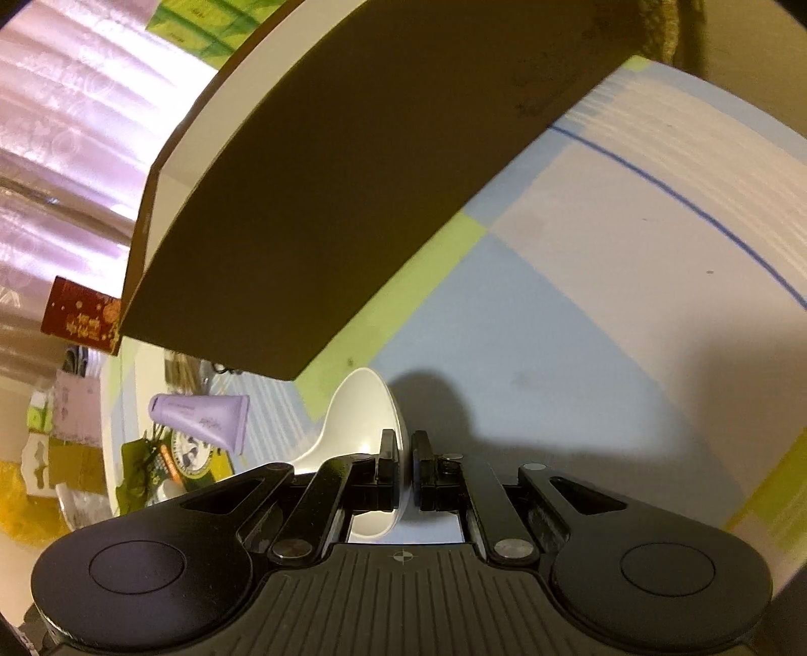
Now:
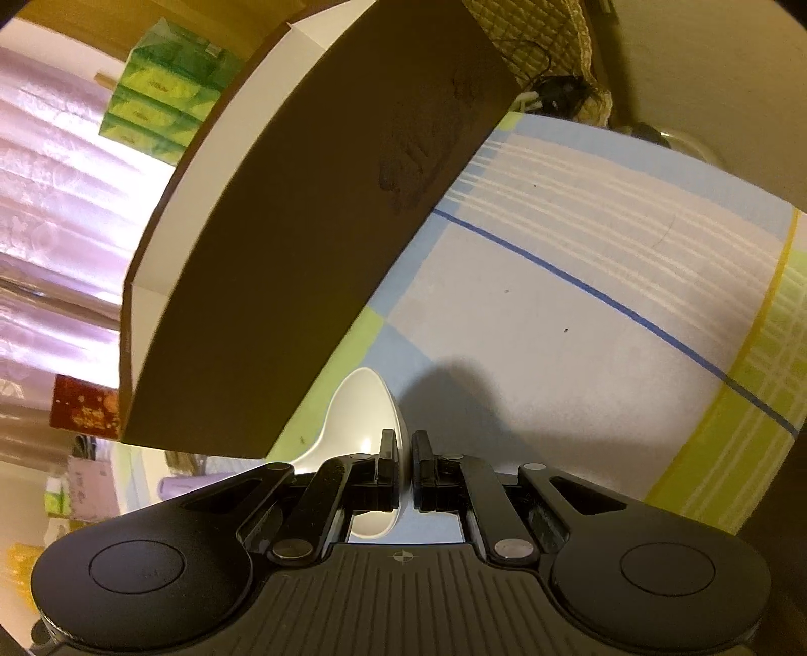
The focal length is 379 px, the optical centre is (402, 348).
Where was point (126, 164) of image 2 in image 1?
[163, 77]
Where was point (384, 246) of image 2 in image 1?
[502, 144]
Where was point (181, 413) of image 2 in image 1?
[206, 302]
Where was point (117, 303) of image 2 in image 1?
[131, 216]
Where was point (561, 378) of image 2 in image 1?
[703, 325]
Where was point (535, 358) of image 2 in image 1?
[675, 297]
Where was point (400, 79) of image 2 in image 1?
out of view
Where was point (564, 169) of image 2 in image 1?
[700, 119]
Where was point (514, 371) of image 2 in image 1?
[651, 308]
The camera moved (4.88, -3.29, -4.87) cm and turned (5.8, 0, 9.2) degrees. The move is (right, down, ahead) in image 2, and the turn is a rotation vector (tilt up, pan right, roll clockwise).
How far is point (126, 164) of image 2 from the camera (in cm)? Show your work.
Same point in image 1: (163, 77)
Lens distortion: too large to triangulate
Depth ≈ 101.9 cm
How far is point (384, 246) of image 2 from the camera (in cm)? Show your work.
Same point in image 1: (502, 144)
Lens distortion: too large to triangulate
Depth ≈ 23.7 cm
